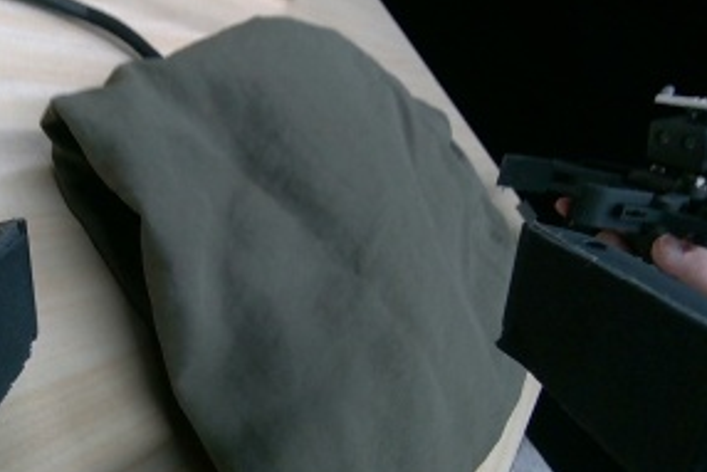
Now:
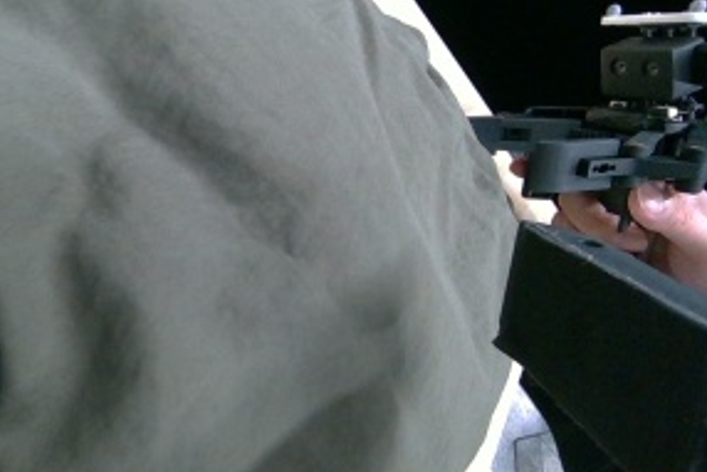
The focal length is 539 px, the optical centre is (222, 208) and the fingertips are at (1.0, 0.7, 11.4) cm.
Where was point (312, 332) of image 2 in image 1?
[375, 327]
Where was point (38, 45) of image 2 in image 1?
[195, 127]
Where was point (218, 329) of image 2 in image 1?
[317, 321]
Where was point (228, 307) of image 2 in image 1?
[322, 307]
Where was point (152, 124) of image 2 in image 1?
[265, 184]
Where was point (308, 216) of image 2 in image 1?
[369, 250]
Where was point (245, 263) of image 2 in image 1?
[330, 279]
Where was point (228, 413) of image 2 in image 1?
[328, 373]
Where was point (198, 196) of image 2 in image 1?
[298, 234]
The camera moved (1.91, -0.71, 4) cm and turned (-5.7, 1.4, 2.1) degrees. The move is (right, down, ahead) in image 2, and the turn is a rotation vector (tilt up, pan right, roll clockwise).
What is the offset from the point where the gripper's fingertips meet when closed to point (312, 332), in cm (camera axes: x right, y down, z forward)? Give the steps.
Match in image 1: (375, 327)
Lens distortion: small
With the camera's turn undone = (375, 327) rotated by (5.7, -1.4, -2.1) degrees = (362, 266)
Parallax in y = 266 - 332 = -66 px
Pixels from centre = 266 - 208 = 58 px
Depth = (focal length * move down - pixels from centre * move ahead) / parallax = (539 * (-0.71) - 58 * 4) / (-66) = (-382.69 - 232) / (-66) = -614.69 / (-66) = 9.3 cm
Right of the camera = (x - centre x) * depth / focal length = (312 - 222) * 9.3 / 539 = 1.6 cm
Down from the camera = (y - centre y) * depth / focal length = (332 - 208) * 9.3 / 539 = 2.1 cm
From the fingertips = (right, down, depth) - fingertips = (1.6, 2.1, 9.3) - (1.0, 0.7, 11.4) = (0.6, 1.4, -2.1) cm
Would closing now pinch that exact spot? yes
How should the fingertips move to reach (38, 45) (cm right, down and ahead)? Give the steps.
Match in image 1: (195, 127)
Lens distortion: small
With the camera's turn undone = (195, 127) rotated by (5.7, -1.4, -2.1) degrees = (177, 72)
Parallax in x = 177 - 38 = 139 px
Pixels from centre = 177 - 222 = -45 px
Depth = (focal length * move right - pixels from centre * move ahead) / parallax = (539 * 1.91 - (-45) * 4) / 139 = (1029.49 - (-180)) / 139 = 1209.49 / 139 = 8.7 cm
Right of the camera = (x - centre x) * depth / focal length = (38 - 222) * 8.7 / 539 = -3.0 cm
Down from the camera = (y - centre y) * depth / focal length = (45 - 208) * 8.7 / 539 = -2.6 cm
From the fingertips = (right, down, depth) - fingertips = (-3.0, -2.6, 8.7) - (1.0, 0.7, 11.4) = (-4.0, -3.3, -2.7) cm
Would closing now pinch that exact spot? no
